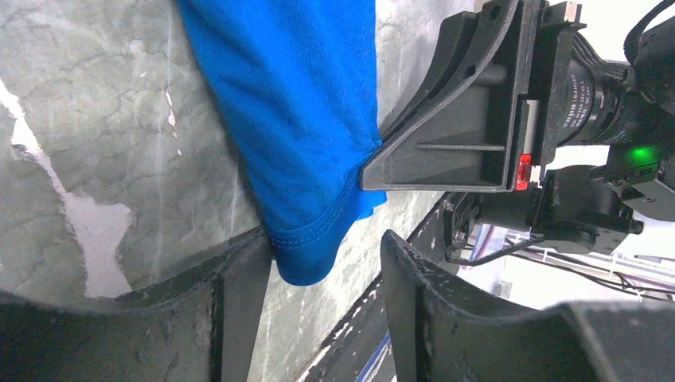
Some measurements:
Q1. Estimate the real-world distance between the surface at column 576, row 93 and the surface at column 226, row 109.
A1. 7.5 inches

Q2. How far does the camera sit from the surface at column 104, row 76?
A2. 3.6 inches

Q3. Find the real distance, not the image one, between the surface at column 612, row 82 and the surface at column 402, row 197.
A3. 5.8 inches

